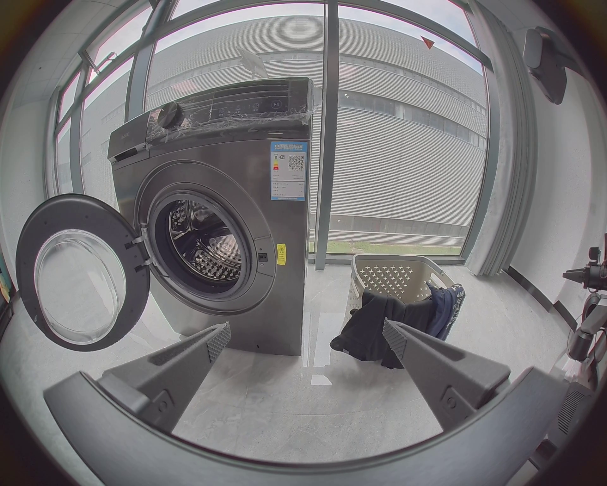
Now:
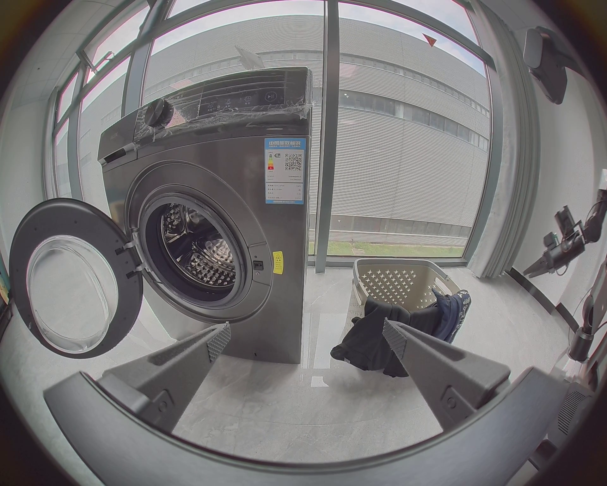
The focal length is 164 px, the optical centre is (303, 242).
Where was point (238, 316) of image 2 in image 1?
[242, 308]
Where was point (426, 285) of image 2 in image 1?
[422, 281]
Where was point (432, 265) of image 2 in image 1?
[428, 261]
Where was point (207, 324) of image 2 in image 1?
[210, 318]
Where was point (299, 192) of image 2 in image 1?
[301, 190]
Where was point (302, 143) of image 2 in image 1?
[304, 146]
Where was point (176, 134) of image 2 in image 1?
[188, 136]
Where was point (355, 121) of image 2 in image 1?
[353, 121]
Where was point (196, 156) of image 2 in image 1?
[207, 156]
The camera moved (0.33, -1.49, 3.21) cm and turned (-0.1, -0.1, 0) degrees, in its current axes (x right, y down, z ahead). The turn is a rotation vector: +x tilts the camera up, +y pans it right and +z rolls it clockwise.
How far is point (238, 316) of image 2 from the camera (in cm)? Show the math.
Same point in image 1: (242, 308)
Lens distortion: too large to triangulate
Estimated depth ~ 42.6 cm
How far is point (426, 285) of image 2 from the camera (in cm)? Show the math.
Same point in image 1: (422, 281)
Lens distortion: too large to triangulate
Estimated depth ~ 59.6 cm
